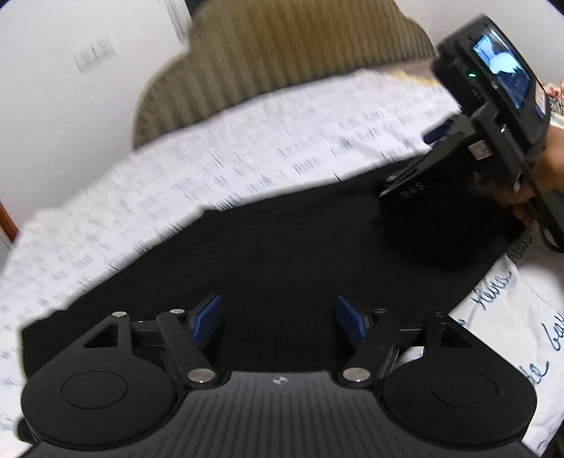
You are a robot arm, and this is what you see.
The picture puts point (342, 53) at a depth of 1207 mm.
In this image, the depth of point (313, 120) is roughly 502 mm.
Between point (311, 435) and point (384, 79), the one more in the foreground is point (311, 435).
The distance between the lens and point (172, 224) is 322 mm.
